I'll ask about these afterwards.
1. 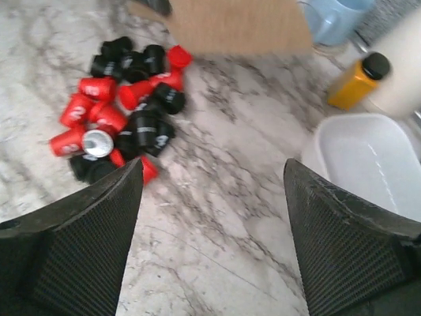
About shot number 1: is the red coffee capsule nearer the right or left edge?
Left.
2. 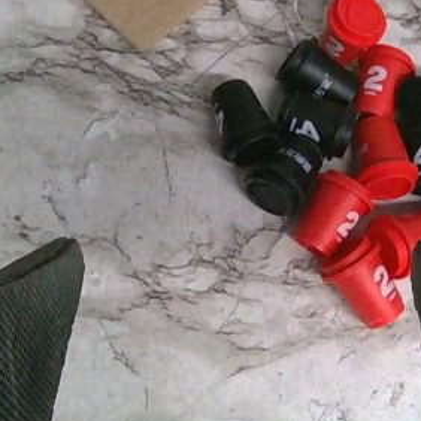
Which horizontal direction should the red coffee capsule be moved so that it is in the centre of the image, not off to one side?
Left.
